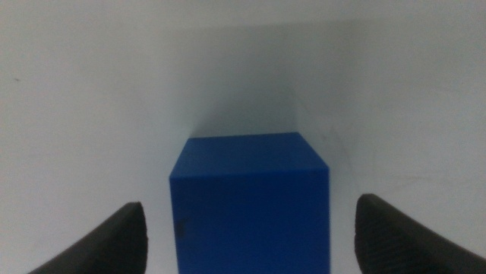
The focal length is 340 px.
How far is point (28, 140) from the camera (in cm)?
14.7
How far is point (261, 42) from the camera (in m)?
0.147
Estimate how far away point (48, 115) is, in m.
0.146
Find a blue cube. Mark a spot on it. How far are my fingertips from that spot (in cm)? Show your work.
Where the fingertips would meet: at (254, 227), depth ≈ 11.9 cm
Blue cube: at (250, 175), depth ≈ 10.5 cm
Ahead = object depth − fingertip depth = 10.5 − 11.9 = -1.4 cm
Right of the fingertips ≈ -0.1 cm
Down from the fingertips ≈ -1.9 cm
Total distance = √(ahead² + right² + down²) = √((-1.4)² + (-0.1)² + (-1.9)²) = 2.4 cm
